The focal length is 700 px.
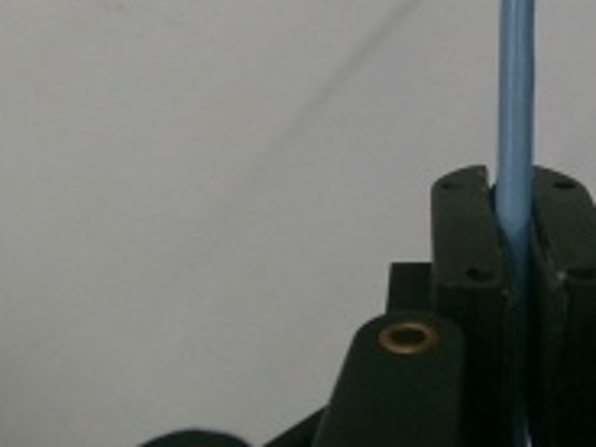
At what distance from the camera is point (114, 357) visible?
24.9 centimetres

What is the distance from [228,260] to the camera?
24.2cm

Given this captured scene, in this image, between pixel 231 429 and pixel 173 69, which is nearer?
pixel 231 429

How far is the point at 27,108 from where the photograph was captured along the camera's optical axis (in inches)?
11.91

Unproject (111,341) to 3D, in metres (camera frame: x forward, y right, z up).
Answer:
(0.252, -0.060, -0.039)

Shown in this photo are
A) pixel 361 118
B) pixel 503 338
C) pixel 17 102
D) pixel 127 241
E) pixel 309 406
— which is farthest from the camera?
pixel 17 102

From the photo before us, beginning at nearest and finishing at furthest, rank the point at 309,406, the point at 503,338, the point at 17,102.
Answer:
1. the point at 503,338
2. the point at 309,406
3. the point at 17,102

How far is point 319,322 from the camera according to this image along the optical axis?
22.2cm

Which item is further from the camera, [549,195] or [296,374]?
[296,374]

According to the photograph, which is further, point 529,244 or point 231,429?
point 231,429

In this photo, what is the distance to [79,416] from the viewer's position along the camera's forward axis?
0.248 metres

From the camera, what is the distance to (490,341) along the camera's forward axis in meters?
0.065

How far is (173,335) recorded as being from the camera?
24.3 centimetres

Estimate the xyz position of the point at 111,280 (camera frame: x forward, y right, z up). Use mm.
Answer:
(259, -62, -19)

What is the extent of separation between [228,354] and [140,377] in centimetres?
3.2

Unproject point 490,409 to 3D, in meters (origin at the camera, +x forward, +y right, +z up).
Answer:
(0.067, 0.019, -0.018)

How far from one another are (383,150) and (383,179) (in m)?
0.010

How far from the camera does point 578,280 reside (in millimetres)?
62

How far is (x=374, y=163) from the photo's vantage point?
23.0cm

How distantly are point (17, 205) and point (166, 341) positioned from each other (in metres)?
0.089

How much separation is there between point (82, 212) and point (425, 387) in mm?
236

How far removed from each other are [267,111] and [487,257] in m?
0.193

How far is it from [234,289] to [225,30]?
102 mm
